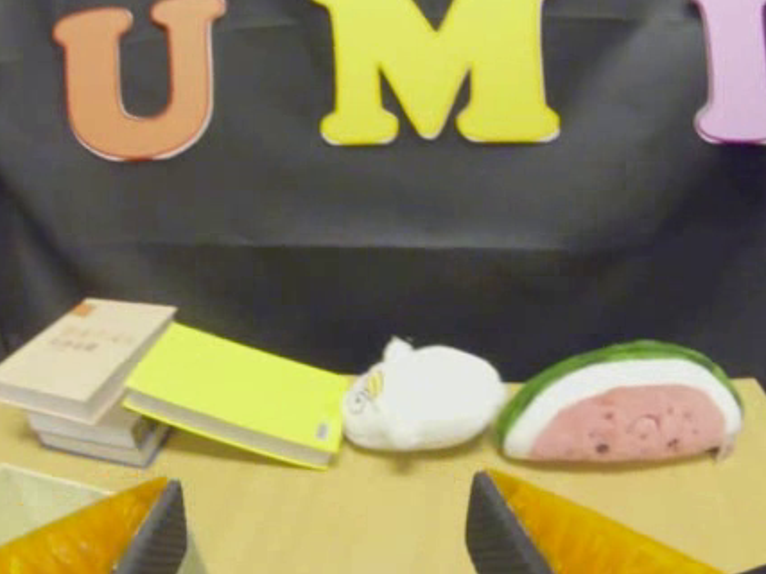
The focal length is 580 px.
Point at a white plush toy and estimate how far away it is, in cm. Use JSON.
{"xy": [426, 397], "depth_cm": 63.6}
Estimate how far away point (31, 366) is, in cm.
64.9
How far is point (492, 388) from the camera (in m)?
0.651
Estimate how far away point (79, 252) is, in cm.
100.5
